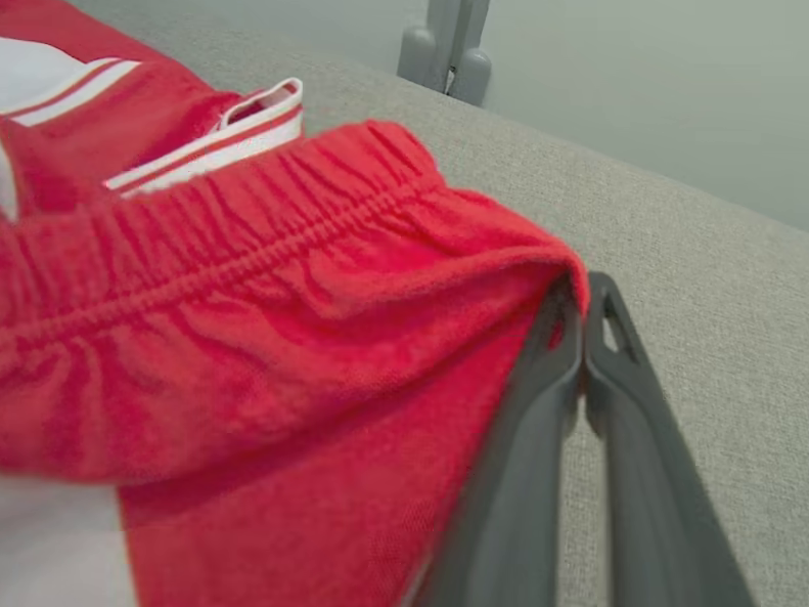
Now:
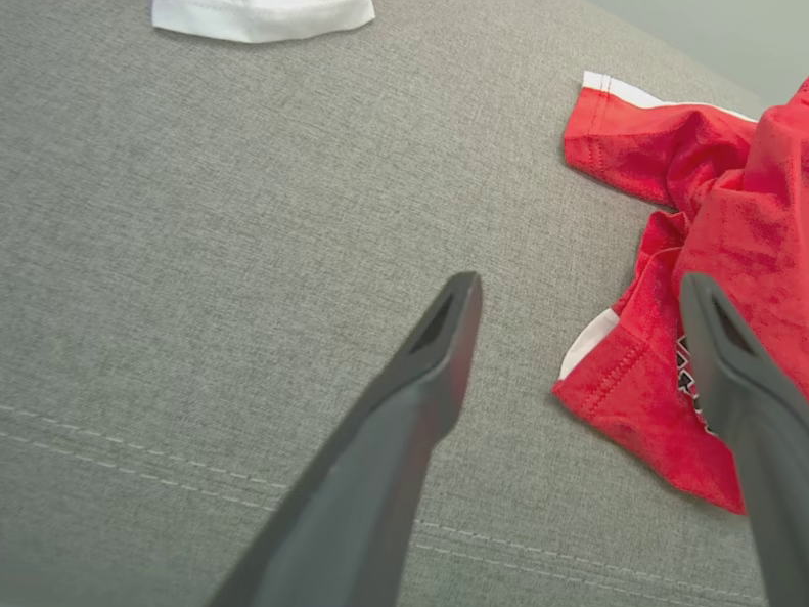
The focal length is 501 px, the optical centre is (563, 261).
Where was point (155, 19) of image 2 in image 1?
out of view
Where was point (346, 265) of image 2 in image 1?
out of view
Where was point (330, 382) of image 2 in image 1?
out of view
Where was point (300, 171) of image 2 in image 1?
out of view
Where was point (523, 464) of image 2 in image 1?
out of view
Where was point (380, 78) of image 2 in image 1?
out of view
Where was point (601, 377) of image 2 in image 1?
out of view
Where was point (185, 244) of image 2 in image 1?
out of view
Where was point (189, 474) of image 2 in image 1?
out of view
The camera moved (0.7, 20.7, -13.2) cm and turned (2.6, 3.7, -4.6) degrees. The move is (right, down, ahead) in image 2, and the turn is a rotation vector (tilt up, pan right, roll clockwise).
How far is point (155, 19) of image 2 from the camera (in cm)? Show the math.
Match in image 1: out of view, so can't triangulate
Depth ≈ 19.0 cm
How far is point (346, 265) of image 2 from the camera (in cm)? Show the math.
Match in image 1: out of view, so can't triangulate
Depth ≈ 18.1 cm
